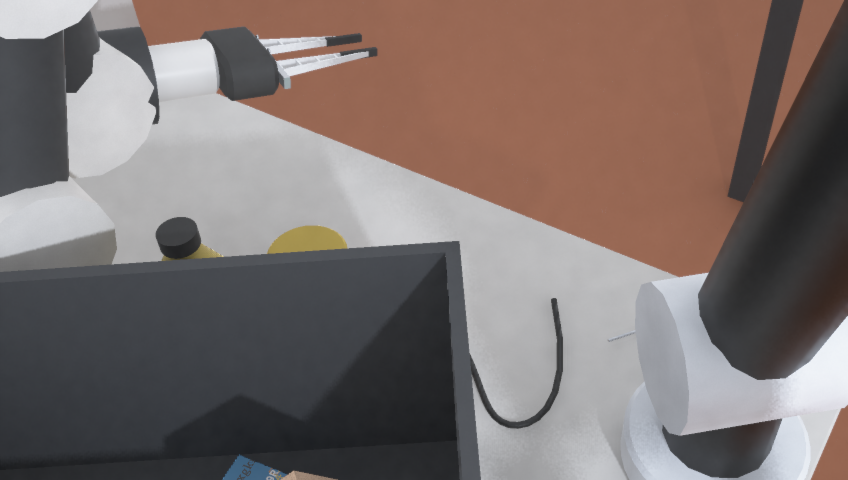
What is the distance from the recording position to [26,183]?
65.7cm

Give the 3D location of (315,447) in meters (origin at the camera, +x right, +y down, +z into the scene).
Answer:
(-0.087, 0.166, 0.762)

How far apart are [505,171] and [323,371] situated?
5.705 feet

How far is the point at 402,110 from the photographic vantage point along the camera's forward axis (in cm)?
258.9

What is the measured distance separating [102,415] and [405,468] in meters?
0.235

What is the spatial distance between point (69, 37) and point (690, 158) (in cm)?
194.4

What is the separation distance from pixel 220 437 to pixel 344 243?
0.180 metres

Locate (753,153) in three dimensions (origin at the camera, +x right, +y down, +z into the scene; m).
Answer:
(0.744, -0.195, 2.151)

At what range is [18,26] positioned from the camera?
22.75 inches

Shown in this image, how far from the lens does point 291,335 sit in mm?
662

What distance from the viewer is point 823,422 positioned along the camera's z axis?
758 mm

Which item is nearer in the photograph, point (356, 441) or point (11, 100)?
point (11, 100)

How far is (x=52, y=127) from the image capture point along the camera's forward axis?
0.652 meters

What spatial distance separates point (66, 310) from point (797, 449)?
0.529 m

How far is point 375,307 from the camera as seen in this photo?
64.4 centimetres

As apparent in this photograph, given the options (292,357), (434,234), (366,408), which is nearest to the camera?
(292,357)

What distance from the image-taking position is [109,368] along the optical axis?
68.1cm

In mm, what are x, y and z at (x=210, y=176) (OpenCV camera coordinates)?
(-227, -68, 1014)

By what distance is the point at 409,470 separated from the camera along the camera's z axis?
0.746 m

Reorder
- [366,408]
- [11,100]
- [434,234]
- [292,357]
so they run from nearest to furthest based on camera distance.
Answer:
[11,100] → [292,357] → [366,408] → [434,234]

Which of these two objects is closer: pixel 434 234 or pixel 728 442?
pixel 728 442

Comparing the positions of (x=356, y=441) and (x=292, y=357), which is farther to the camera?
(x=356, y=441)

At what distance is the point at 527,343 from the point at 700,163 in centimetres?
167.1
